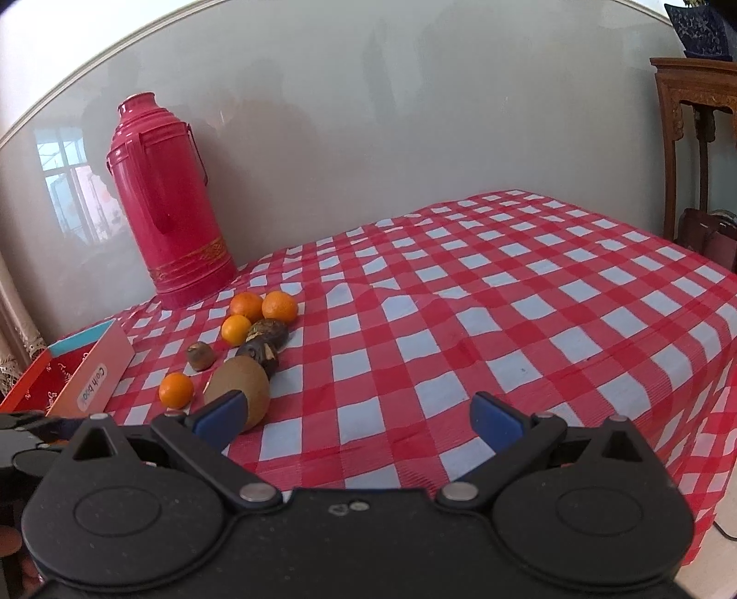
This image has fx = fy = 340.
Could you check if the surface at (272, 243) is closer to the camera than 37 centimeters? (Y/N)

N

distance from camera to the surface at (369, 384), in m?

I'd say 0.247 meters.

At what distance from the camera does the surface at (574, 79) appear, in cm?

54.0 centimeters from the camera.

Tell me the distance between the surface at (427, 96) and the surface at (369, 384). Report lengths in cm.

Best guess: 56.1 centimeters.

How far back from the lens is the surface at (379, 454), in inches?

About 7.4 inches.

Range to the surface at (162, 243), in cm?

45.0 centimeters from the camera.

